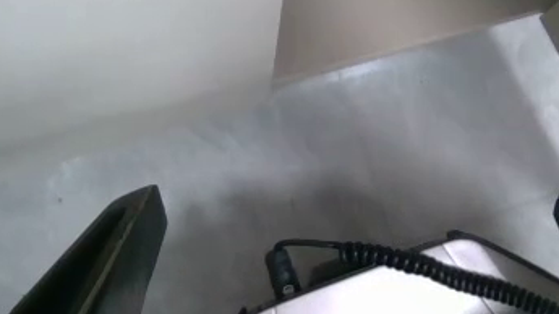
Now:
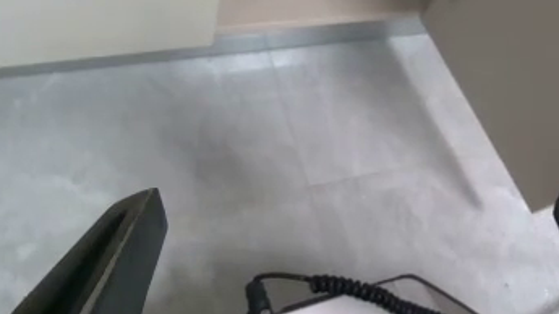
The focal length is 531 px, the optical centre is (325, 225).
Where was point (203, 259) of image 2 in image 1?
[232, 204]
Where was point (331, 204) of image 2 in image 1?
[378, 129]
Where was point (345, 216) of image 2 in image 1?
[396, 141]
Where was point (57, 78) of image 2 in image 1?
hidden
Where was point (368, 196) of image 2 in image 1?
[423, 115]
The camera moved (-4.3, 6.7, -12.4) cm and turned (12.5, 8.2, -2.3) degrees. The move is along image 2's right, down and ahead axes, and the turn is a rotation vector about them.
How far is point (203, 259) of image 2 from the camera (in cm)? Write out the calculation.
In image 1: (232, 204)
Lens distortion: small
Corrected for the turn = (232, 204) rotated by (-12.5, -8.2, 2.3) degrees = (147, 317)
Disparity in y = 317 - 259 = 58 px
Pixels from centre = 317 - 225 = 92 px
Depth = (focal length · move down - pixels from centre · move ahead) / disparity = (531 · 6.7 - 92 · (-12.4)) / 58 = (3557.7 - (-1140.8)) / 58 = 4698.5 / 58 = 81.0 cm
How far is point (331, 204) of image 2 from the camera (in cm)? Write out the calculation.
In image 1: (378, 129)
Lens distortion: small
Corrected for the turn = (378, 129) rotated by (-12.5, -8.2, 2.3) degrees = (303, 247)
Disparity in y = 247 - 204 = 43 px
Pixels from centre = 247 - 225 = 22 px
Depth = (focal length · move down - pixels from centre · move ahead) / disparity = (531 · 6.7 - 22 · (-12.4)) / 43 = (3557.7 - (-272.8)) / 43 = 3830.5 / 43 = 89.1 cm
